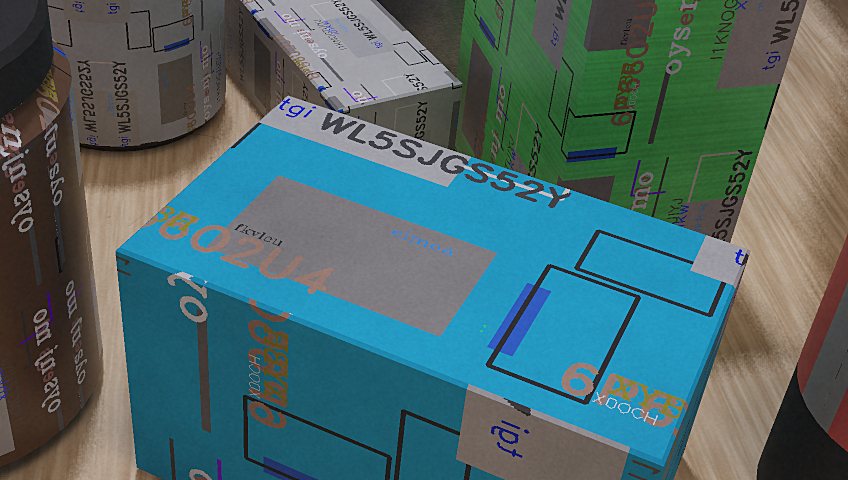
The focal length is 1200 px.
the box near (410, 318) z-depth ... 25.5 cm
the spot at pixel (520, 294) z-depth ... 26.4 cm
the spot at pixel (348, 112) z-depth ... 38.4 cm
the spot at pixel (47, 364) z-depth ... 29.5 cm
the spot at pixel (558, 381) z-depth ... 24.4 cm
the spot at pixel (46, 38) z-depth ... 26.4 cm
